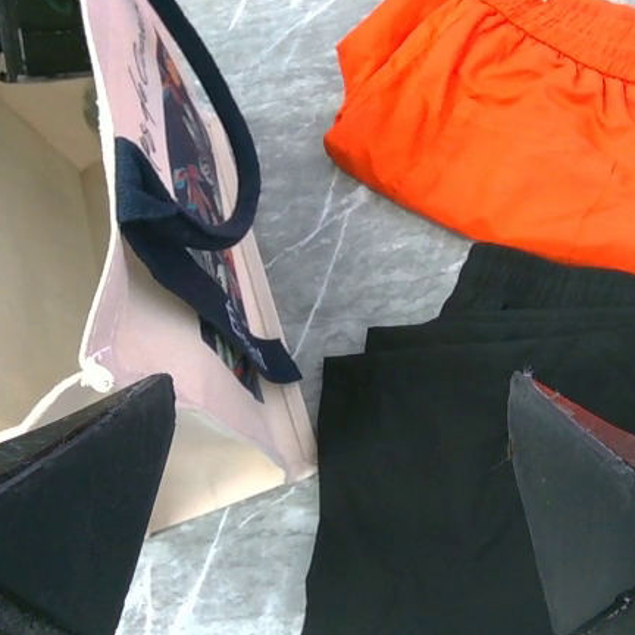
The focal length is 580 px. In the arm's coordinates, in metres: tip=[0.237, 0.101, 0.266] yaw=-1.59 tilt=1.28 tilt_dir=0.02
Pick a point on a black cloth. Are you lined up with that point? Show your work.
Black cloth: at (424, 582)
Spot straight below the gripper: (405, 494)
Error right in the picture ≈ 0.010 m
Error up in the picture ≈ -0.052 m
Picture right, in the arm's axes = (cos(yaw), sin(yaw)) = (cos(-1.59), sin(-1.59)) = (-0.019, -1.000)
Picture up, in the arm's axes = (-sin(yaw), cos(yaw)) = (1.000, -0.019)
Move = error right × picture right + error up × picture up = 0.010 × (-0.019, -1.000) + (-0.052) × (1.000, -0.019) = (-0.052, -0.009) m
Target = tip + move = (0.237, 0.101) + (-0.052, -0.009) = (0.185, 0.092) m
Length of the move = √((-0.052)² + (-0.009)²) = 0.053 m
Lined up (within 0.02 m)? 0.053 ≥ 0.02, so no
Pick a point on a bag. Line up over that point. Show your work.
Bag: at (21, 307)
Spot straight below the gripper: (405, 494)
Error right in the picture ≈ -0.216 m
Error up in the picture ≈ 0.097 m
Picture right, in the arm's axes = (cos(yaw), sin(yaw)) = (cos(-1.59), sin(-1.59)) = (-0.019, -1.000)
Picture up, in the arm's axes = (-sin(yaw), cos(yaw)) = (1.000, -0.019)
Move = error right × picture right + error up × picture up = -0.216 × (-0.019, -1.000) + 0.097 × (1.000, -0.019) = (0.101, 0.214) m
Target = tip + move = (0.237, 0.101) + (0.101, 0.214) = (0.338, 0.315) m
Length of the move = √(0.101² + 0.214²) = 0.237 m
Lined up already (within 0.02 m)? 0.237 ≥ 0.02, so no
